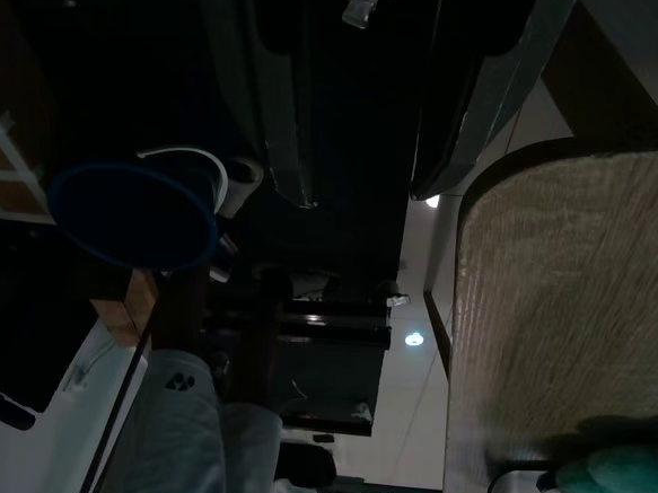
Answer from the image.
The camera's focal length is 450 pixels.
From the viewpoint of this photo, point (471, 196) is 14.3 centimeters away.
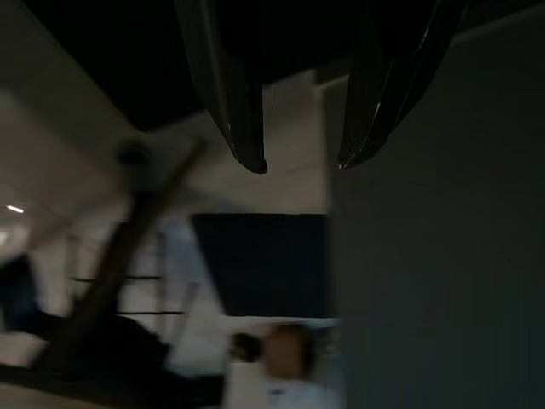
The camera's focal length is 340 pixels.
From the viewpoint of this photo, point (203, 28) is 6.2 centimeters away.
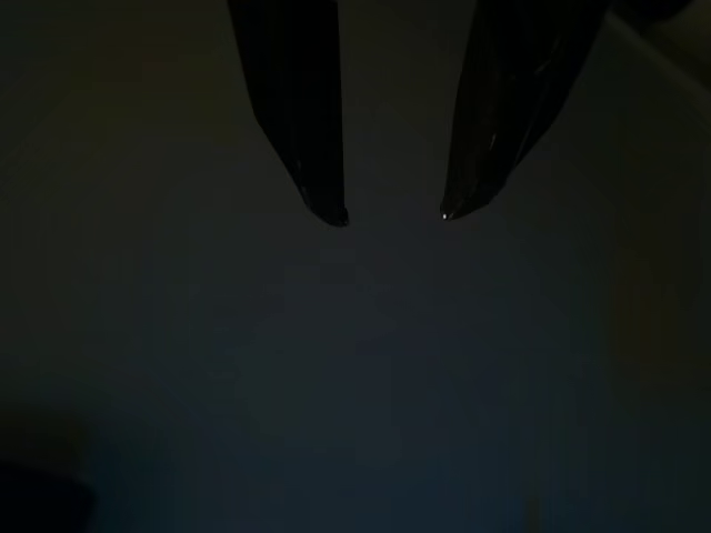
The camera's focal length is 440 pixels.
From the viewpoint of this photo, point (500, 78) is 7.1 centimeters away.
